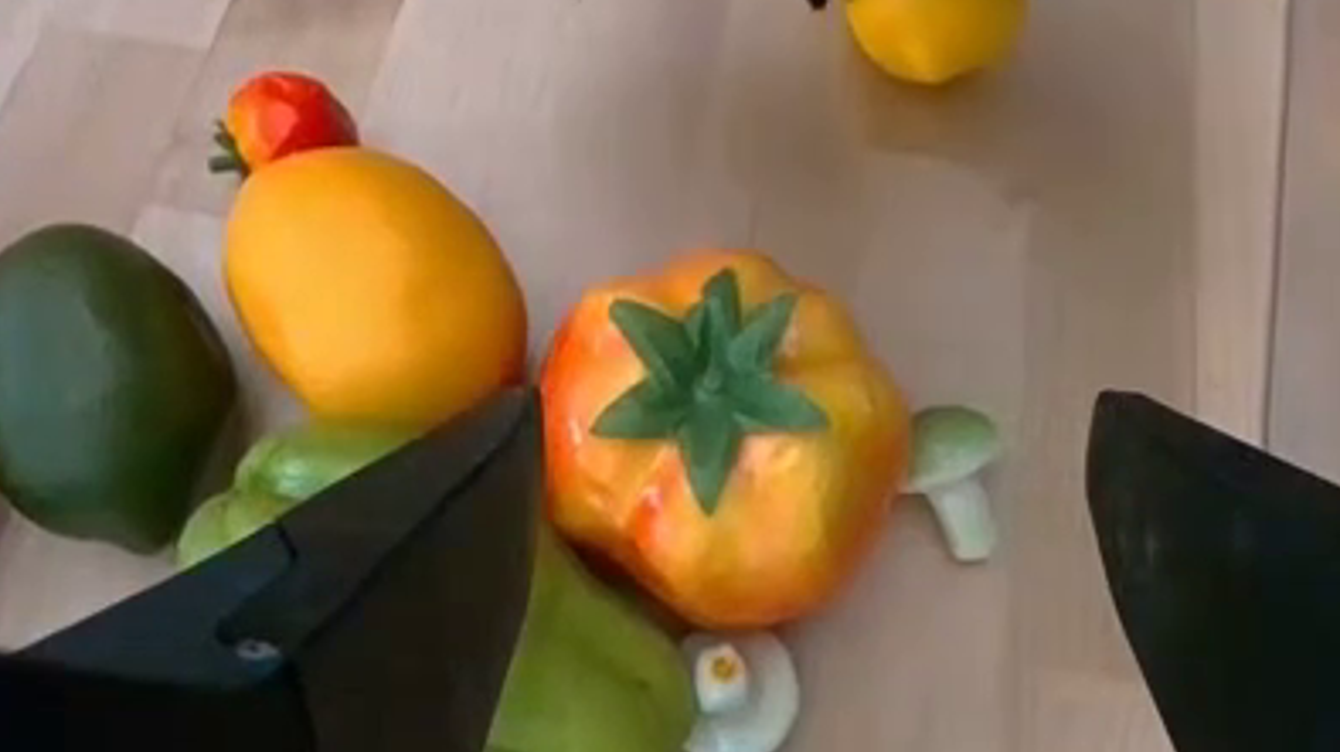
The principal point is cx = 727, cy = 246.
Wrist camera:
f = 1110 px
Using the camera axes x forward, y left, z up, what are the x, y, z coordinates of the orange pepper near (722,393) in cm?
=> (21.6, 0.1, -2.9)
